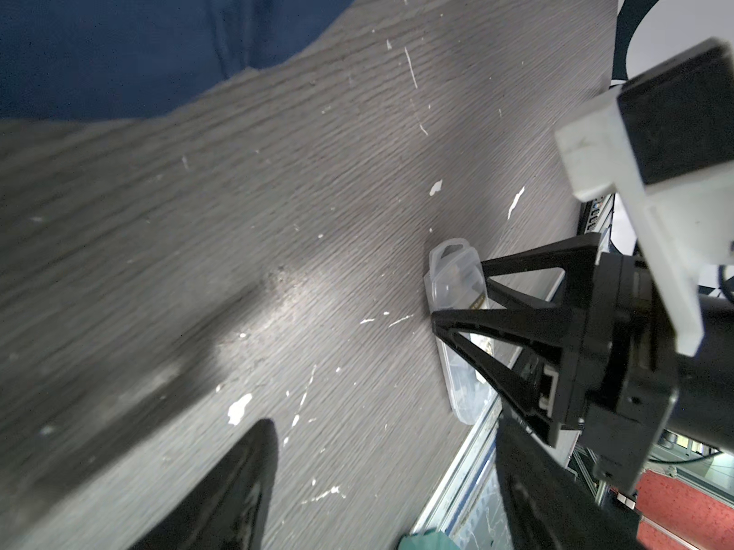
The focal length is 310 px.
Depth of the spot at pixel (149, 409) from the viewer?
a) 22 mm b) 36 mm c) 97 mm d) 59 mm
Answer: c
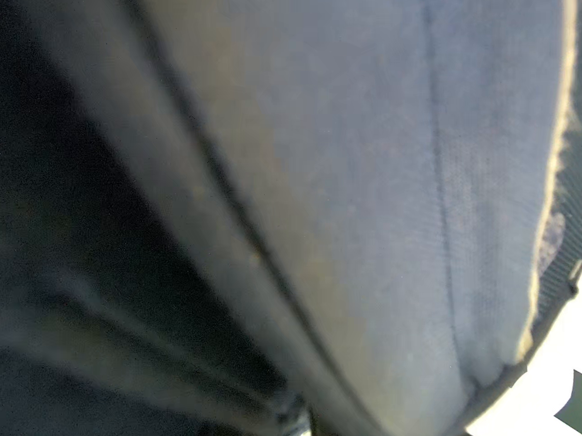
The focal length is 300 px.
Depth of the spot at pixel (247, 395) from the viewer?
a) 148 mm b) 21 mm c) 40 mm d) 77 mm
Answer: d
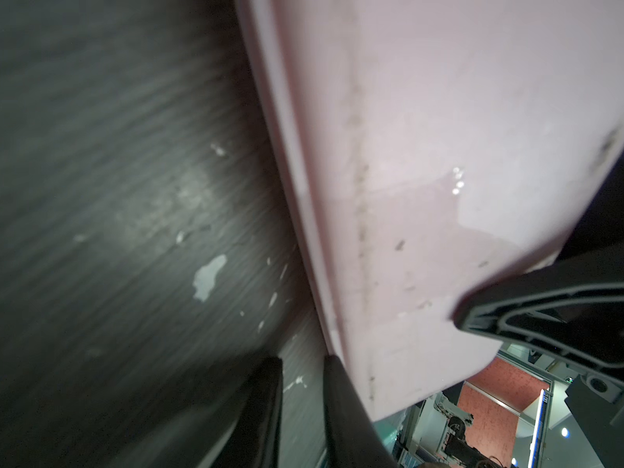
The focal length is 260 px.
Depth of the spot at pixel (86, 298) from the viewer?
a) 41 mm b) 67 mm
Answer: a
